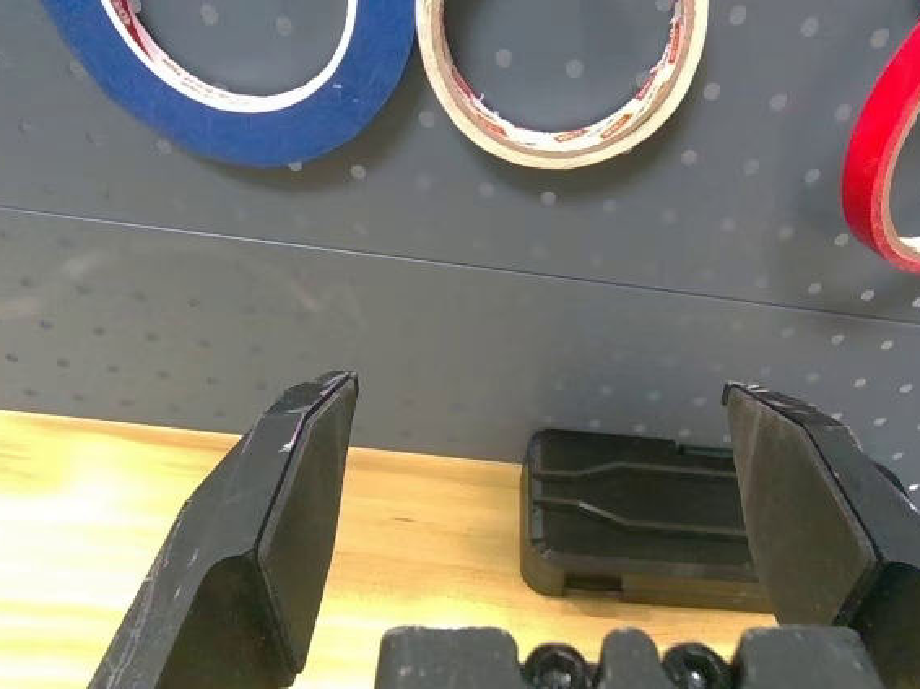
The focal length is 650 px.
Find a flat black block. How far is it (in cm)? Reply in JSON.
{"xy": [646, 519], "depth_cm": 30.5}
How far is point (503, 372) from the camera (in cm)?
31.4
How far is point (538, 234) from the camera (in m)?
0.264
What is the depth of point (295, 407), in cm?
10.2
